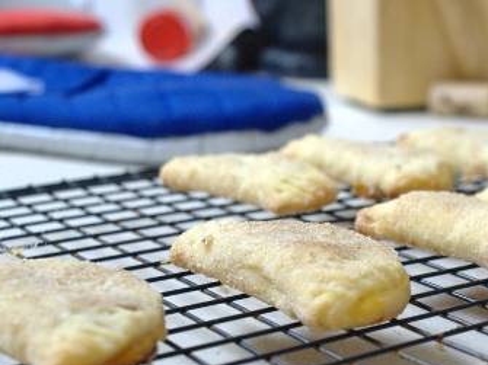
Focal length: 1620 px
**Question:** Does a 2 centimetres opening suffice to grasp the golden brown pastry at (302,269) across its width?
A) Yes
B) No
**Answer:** B)

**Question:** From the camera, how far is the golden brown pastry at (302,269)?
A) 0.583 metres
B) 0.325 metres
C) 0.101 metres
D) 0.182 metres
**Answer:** A)

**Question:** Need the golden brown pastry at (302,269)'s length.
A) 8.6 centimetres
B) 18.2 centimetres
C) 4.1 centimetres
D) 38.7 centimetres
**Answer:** A)

